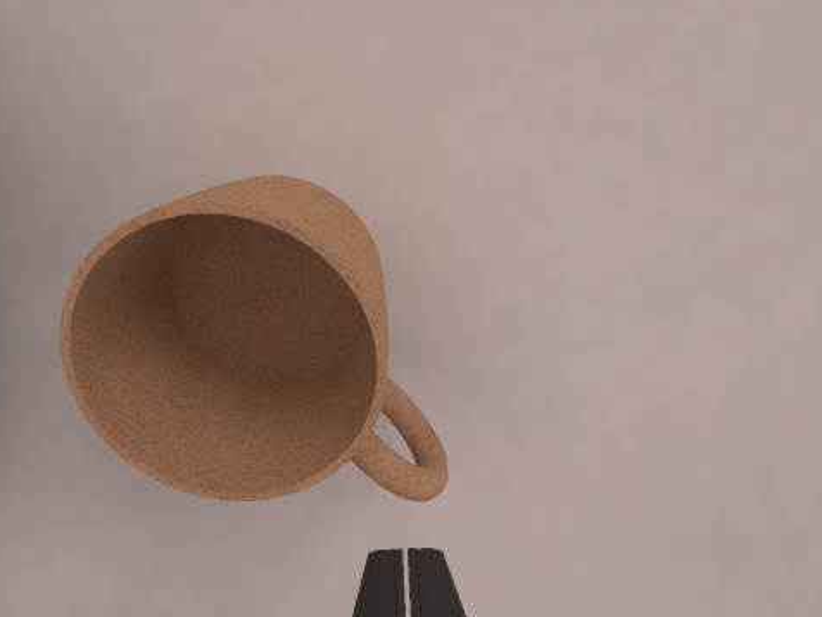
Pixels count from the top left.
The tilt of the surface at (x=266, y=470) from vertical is 2 degrees.
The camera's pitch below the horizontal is 69 degrees.
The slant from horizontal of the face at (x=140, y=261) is 86 degrees.
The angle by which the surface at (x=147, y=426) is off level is 87 degrees.
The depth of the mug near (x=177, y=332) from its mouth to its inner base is 57 mm.
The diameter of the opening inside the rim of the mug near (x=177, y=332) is 75 mm.
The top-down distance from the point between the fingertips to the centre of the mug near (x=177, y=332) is 53 mm.
